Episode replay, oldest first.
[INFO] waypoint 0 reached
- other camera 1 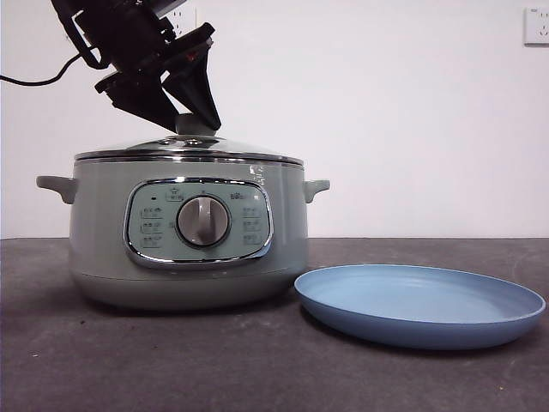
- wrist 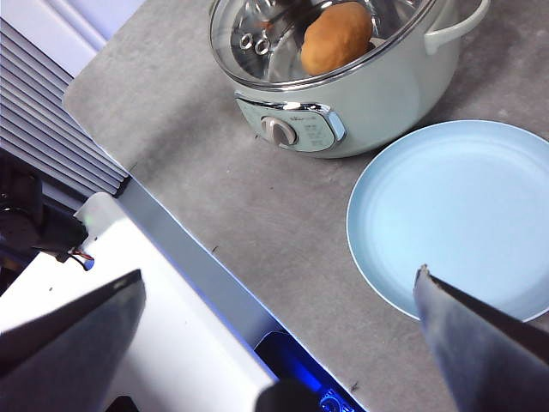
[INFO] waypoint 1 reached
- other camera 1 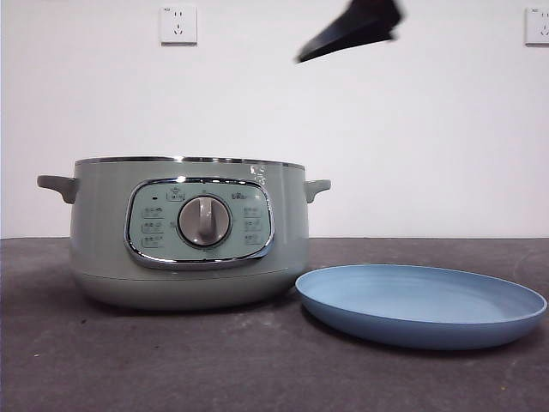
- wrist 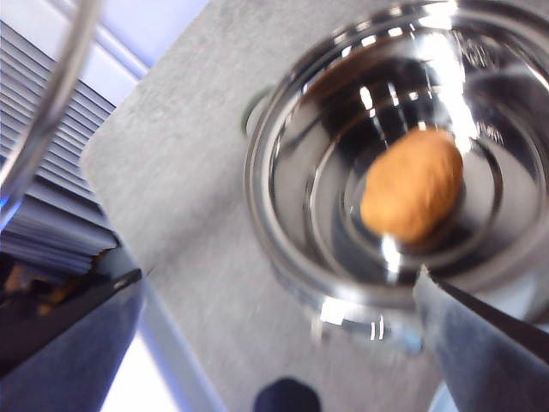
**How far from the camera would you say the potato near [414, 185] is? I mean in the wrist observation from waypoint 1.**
roughly 27.6 centimetres

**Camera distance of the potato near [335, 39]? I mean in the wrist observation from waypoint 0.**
roughly 38.5 centimetres

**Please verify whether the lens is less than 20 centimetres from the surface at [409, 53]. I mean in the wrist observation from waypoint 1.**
no

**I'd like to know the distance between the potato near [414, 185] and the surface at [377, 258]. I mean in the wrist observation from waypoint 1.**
roughly 8.4 centimetres

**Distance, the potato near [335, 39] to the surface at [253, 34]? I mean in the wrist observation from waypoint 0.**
roughly 11.7 centimetres

